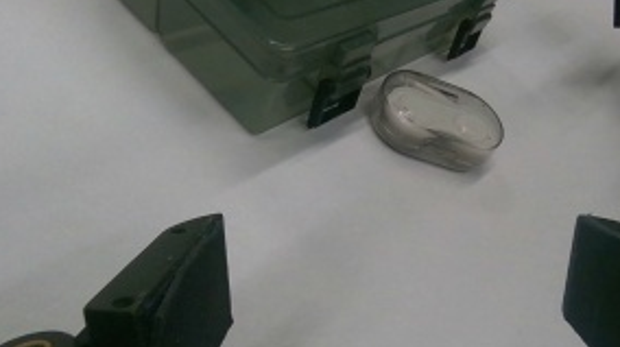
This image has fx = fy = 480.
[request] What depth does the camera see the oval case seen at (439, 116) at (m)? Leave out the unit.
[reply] 0.219
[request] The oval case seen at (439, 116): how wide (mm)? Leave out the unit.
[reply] 63
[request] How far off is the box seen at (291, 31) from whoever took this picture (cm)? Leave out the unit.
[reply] 16.6
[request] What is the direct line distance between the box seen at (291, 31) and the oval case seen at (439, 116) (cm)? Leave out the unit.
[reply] 8.4
